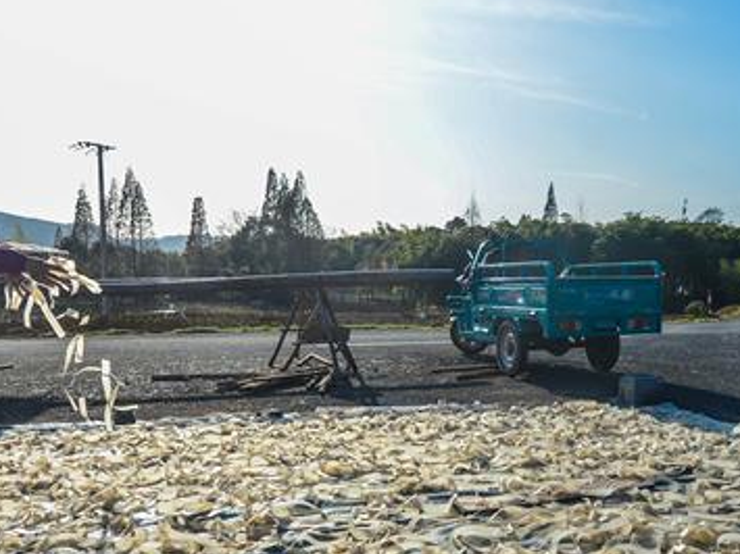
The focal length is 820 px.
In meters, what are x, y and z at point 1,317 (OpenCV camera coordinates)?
(-10.37, 1.42, 25.51)

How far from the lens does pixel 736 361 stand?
11.9m

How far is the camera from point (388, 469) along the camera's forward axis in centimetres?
554

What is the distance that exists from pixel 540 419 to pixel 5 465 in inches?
171

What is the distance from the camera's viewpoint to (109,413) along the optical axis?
6858 mm

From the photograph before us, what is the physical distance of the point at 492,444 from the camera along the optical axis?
630 centimetres

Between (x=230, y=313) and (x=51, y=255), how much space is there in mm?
19944

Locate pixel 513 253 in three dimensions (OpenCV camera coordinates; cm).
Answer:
(235, -33, 1301)

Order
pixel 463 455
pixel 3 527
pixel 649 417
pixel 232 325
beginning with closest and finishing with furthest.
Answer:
pixel 3 527 → pixel 463 455 → pixel 649 417 → pixel 232 325

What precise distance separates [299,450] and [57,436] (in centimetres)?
233

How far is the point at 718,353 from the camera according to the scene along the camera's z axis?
13.1 metres

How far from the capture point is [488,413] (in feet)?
25.8

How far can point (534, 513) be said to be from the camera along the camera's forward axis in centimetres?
431

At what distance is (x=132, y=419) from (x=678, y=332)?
13.8 m

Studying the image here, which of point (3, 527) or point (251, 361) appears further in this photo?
point (251, 361)

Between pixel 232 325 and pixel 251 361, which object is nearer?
pixel 251 361

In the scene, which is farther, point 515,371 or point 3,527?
point 515,371

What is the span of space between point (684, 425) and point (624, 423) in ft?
1.76

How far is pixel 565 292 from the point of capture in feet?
32.1

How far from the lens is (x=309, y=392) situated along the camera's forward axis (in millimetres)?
10023

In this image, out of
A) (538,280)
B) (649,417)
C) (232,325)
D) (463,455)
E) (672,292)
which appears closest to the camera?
(463,455)

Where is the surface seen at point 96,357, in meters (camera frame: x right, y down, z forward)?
(-4.87, 1.60, 15.83)

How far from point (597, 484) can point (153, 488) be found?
281cm
